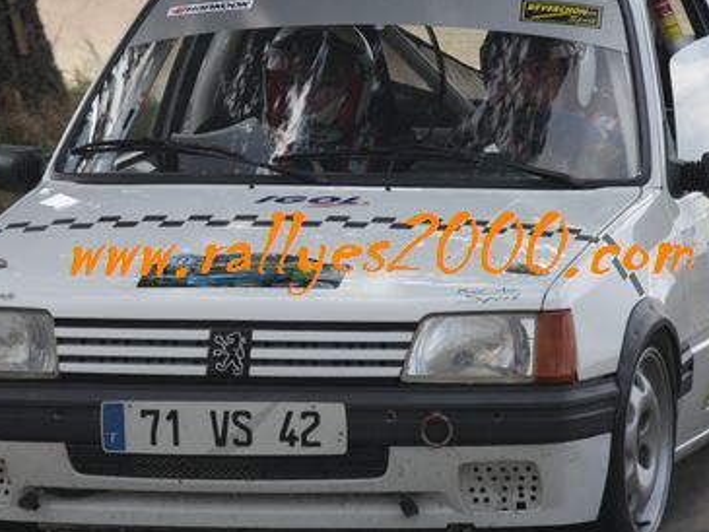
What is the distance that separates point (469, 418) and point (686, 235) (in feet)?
7.19

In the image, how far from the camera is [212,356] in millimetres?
13354

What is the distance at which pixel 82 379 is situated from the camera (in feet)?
44.5

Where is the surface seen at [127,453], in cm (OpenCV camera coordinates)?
(-56, 46, 1344)

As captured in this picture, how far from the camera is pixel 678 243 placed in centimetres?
1508

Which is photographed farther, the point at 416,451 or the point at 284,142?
the point at 284,142

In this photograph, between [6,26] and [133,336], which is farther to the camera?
[6,26]

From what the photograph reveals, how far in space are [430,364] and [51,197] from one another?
2.37 metres

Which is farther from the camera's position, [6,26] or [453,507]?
[6,26]

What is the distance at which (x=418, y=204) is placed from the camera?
14.6 metres

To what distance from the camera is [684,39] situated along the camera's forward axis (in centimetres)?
1682

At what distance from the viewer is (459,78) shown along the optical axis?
15560mm

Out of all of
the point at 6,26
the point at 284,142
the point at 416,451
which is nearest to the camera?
the point at 416,451

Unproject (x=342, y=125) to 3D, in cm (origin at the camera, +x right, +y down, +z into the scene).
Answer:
(-3, -40, 1562)

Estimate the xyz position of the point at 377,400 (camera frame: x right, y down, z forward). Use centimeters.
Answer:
(6, 33, 1318)

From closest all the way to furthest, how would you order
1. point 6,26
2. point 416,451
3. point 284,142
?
point 416,451 < point 284,142 < point 6,26

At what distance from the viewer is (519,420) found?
13.2 m

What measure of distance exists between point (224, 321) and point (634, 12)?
286 centimetres

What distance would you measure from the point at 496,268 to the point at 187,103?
2969 millimetres

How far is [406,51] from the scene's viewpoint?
52.3 ft

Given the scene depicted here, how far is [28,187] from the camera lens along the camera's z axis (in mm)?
15957

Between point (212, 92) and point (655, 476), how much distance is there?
7.79ft

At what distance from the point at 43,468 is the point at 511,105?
93.0 inches
